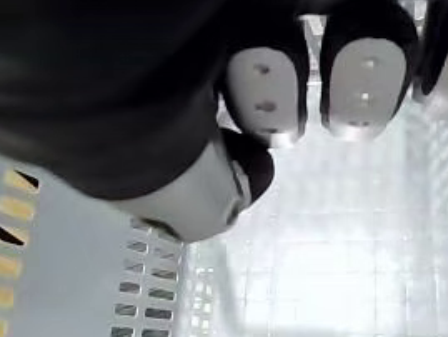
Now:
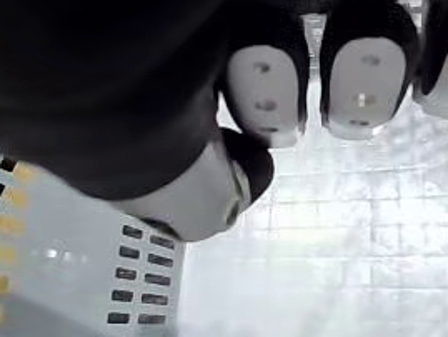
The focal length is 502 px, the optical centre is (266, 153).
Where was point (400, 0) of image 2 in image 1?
on the gripper
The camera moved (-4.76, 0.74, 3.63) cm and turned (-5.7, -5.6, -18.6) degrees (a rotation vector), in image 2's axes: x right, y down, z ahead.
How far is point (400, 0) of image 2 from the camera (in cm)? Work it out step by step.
Match in image 1: it moves with the camera, so can't triangulate
Depth by eye ≈ 8.1 cm
